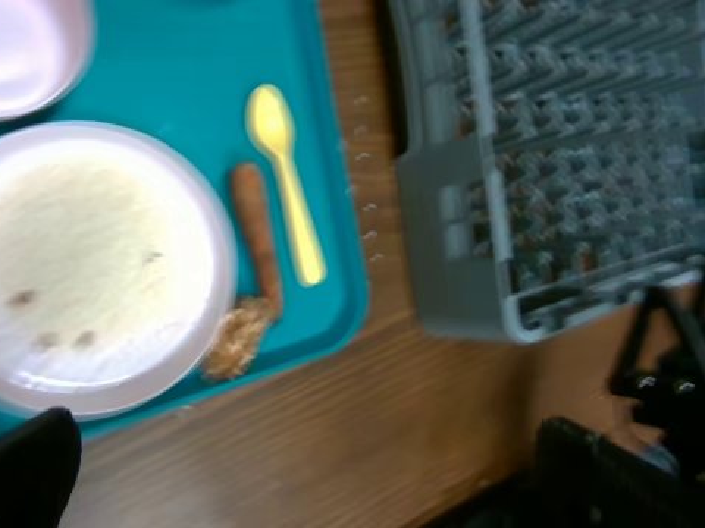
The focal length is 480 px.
Q1. How far is the point at (667,248) from me, looking through this camera?
A1. 0.597 m

Q2. What depth would a depth sensor at the camera report for the point at (82,493)?
A2. 0.300 m

Q3. What distance separates the point at (300,56) from the camera?
A3. 0.390 m

